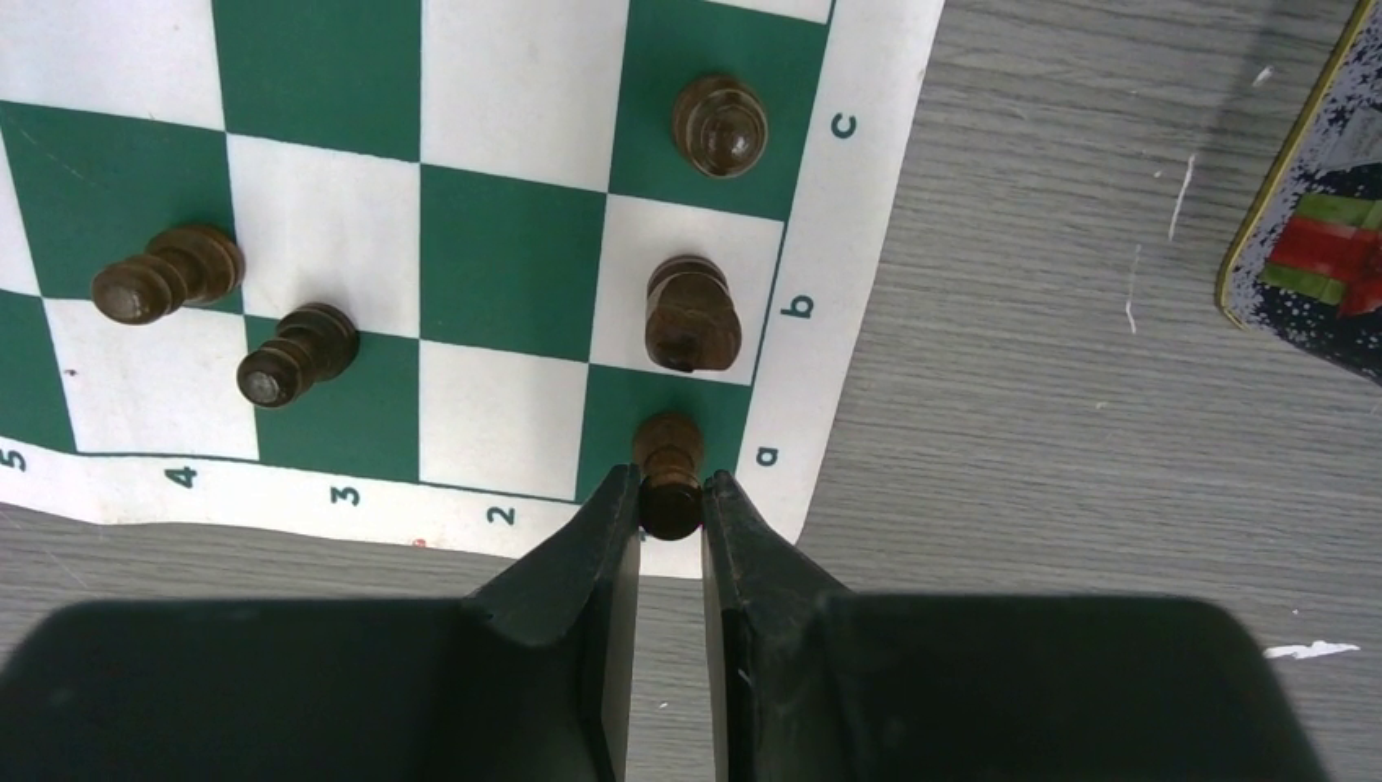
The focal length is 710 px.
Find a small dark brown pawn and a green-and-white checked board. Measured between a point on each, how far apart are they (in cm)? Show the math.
Small dark brown pawn: pixel (308, 351), depth ≈ 13.7 cm
Green-and-white checked board: pixel (419, 147), depth ≈ 13.7 cm
Gap across the image ≈ 4.5 cm
Depth gap = 13.7 - 13.7 = 0.0 cm
Straight-line distance = √(gap across the image² + depth gap²) = √(4.5² + 0.0²) = 4.5 cm
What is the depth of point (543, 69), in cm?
13.2
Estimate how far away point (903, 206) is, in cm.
14.6
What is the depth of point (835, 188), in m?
0.143
